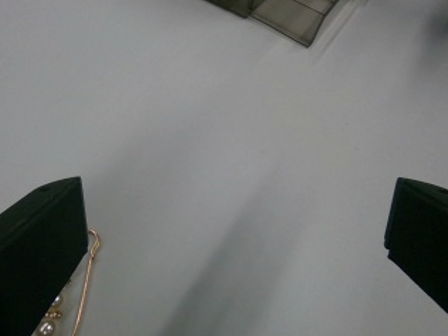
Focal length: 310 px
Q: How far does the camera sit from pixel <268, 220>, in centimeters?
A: 19.3
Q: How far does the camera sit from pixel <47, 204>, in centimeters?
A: 7.0
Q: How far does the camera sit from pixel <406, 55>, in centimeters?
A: 28.8
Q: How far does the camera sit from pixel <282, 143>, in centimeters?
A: 22.3
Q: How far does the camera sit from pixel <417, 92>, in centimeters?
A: 26.5
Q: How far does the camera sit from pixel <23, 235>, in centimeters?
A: 6.2
